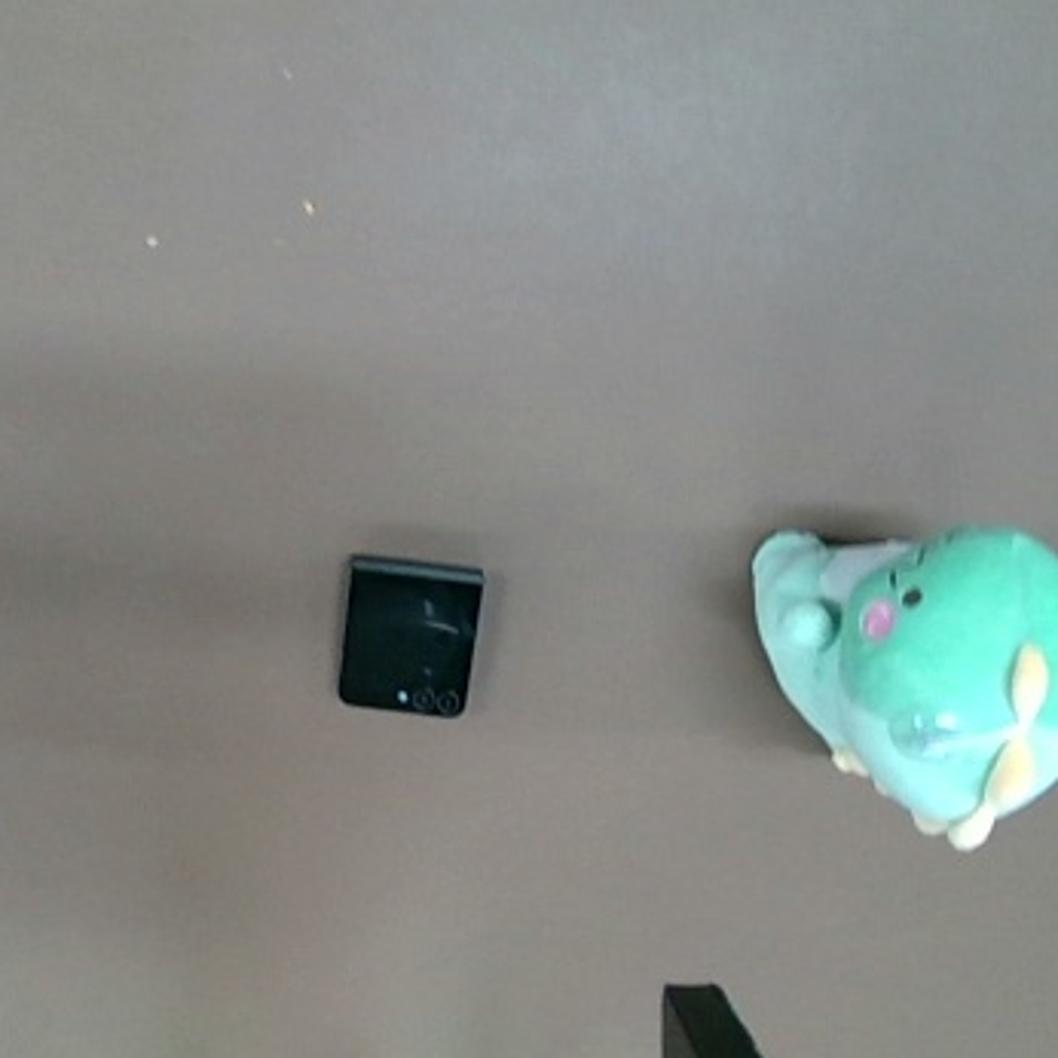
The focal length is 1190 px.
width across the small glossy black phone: 70 millimeters
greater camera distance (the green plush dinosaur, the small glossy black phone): the small glossy black phone
